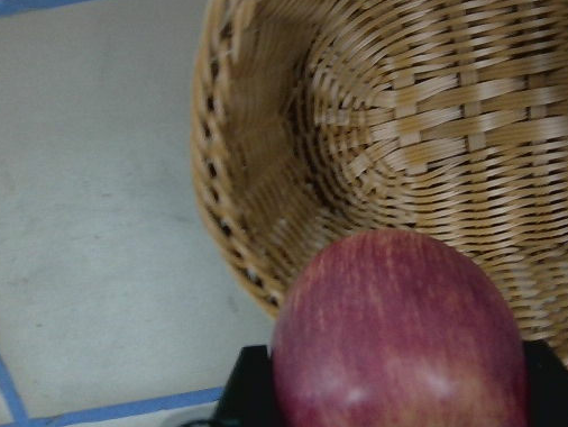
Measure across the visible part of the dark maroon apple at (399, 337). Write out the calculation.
Actual size ≈ 6.4 cm
Edge pixels: (273, 337), (520, 337)
Size in pixels = 520 − 273 = 247 px
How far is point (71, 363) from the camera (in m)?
0.309
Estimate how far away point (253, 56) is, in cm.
21.3
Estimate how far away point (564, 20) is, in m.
0.261
